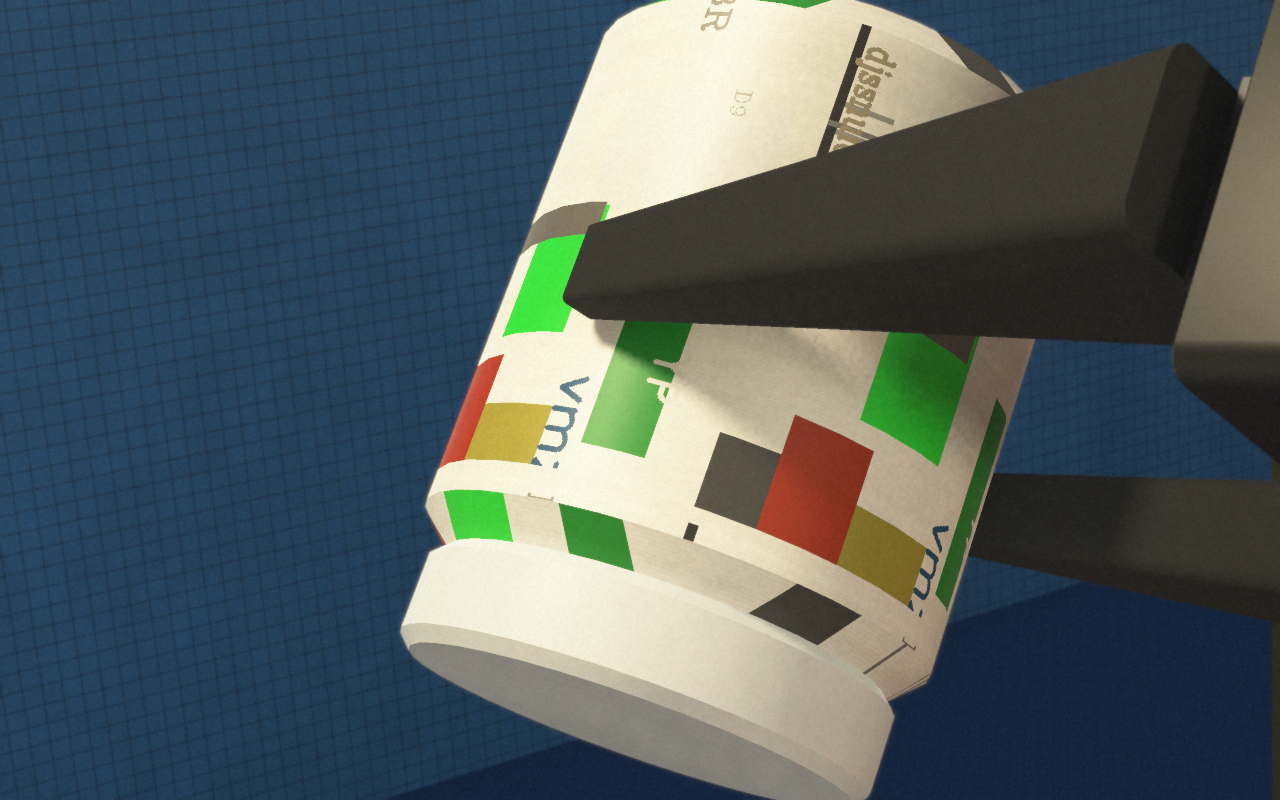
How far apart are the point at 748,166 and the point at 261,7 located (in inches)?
85.30

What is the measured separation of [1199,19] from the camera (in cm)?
311.5

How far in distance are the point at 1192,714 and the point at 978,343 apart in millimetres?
2508

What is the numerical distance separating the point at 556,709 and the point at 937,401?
0.071 m

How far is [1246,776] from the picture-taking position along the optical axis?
2516mm

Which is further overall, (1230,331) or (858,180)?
(858,180)

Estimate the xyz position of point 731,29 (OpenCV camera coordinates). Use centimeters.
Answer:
(1.2, -5.0, 30.1)

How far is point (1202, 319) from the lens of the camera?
0.190 metres

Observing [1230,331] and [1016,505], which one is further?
[1016,505]

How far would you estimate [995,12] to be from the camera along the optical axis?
2.918m

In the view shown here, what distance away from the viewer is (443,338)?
8.424 feet

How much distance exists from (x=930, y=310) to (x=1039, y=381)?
2.884 metres

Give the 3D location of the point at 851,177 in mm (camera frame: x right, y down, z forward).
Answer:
(23, -24, 238)

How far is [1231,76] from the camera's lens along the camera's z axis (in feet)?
10.392

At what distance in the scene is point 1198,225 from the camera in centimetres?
20.4

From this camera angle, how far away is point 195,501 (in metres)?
2.439

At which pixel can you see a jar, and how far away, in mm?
(714, 462), 281 mm

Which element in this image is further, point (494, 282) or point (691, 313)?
point (494, 282)
